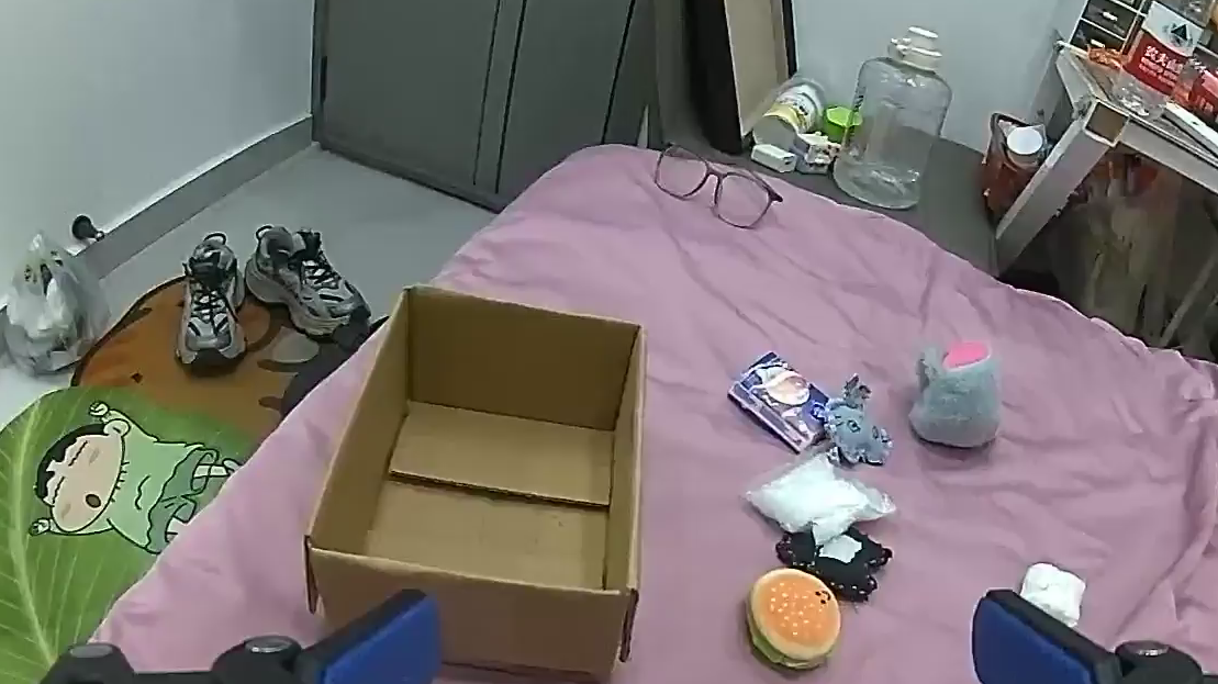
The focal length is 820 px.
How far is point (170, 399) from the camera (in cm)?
102.1
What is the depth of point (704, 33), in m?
0.940
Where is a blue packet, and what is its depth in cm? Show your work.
Pixel: (775, 395)
Endpoints: (746, 370), (822, 435)
Size in pixels = sqrt((822 - 746)^2 + (435 - 370)^2) = 100 px
True size ≈ 7.4 cm
Depth = focal length * true size / size in pixels = 820 * 7.4 / 100 = 60.7 cm
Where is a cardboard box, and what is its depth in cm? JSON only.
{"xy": [483, 474], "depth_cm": 49.7}
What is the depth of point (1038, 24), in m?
1.104
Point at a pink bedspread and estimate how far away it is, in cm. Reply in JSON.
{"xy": [1130, 469], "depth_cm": 64.9}
